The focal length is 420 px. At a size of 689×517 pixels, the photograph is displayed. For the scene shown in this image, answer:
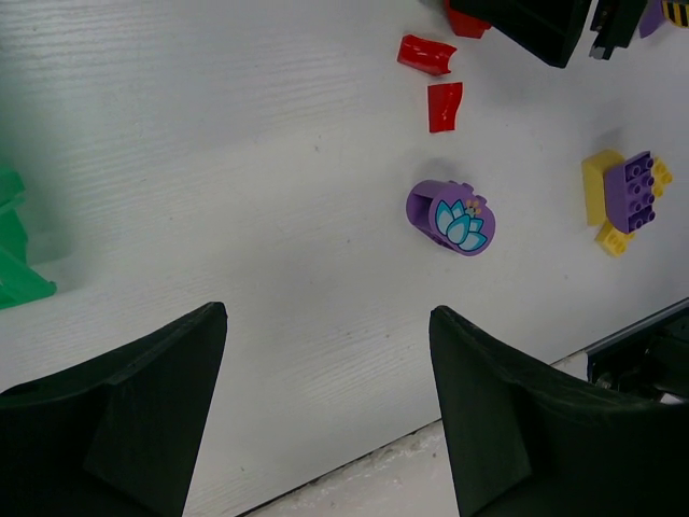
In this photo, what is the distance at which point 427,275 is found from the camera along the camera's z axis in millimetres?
334

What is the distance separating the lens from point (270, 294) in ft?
0.946

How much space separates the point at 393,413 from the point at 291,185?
214mm

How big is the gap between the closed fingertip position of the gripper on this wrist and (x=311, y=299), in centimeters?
15.3

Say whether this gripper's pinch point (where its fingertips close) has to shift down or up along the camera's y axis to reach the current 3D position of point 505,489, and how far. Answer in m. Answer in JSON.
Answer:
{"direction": "down", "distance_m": 0.026}

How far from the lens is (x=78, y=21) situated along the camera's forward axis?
208 millimetres

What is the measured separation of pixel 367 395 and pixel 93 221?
23.6 cm

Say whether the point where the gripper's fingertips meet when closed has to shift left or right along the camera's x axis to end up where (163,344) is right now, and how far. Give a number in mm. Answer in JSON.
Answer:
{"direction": "left", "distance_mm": 38}

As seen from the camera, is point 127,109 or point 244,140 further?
point 244,140

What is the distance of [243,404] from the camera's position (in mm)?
304

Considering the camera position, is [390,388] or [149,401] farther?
[390,388]

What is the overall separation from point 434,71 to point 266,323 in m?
0.205

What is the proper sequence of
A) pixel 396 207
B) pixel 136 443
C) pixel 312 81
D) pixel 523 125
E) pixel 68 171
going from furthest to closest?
pixel 523 125 > pixel 396 207 > pixel 312 81 > pixel 68 171 > pixel 136 443

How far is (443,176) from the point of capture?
1.029ft

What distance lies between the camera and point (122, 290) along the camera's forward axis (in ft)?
0.824

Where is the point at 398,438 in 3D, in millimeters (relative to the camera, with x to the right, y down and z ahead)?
(53, 156, 376)

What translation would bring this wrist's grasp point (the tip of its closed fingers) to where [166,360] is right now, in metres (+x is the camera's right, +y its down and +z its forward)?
(-0.036, 0.006, -0.049)

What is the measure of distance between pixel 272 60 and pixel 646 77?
0.332m

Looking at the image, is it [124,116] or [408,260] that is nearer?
[124,116]

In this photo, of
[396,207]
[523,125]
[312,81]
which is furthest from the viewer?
[523,125]

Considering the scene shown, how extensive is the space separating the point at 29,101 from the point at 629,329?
0.561 m

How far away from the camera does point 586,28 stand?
0.326 m

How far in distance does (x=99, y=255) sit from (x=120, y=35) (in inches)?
4.70

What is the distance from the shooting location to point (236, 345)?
0.289 meters

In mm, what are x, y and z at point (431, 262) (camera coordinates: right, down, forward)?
(71, -2, 332)

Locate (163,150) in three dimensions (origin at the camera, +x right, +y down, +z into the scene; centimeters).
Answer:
(-10.1, -6.5, 23.8)

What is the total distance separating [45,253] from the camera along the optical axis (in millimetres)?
230
